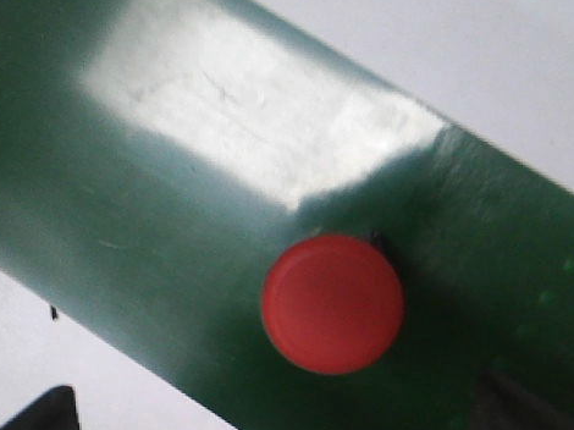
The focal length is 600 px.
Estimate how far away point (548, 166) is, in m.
0.277
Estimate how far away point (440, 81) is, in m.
0.279
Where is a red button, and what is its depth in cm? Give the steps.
Position in the image: (332, 306)
Endpoints: (263, 304), (403, 304)
Apparent span = 403 - 263 = 140 px
True span ≈ 4.0 cm
Depth = focal length × true span / apparent span = 600 × 4.0 / 140 = 17.1 cm
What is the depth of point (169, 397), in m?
0.315
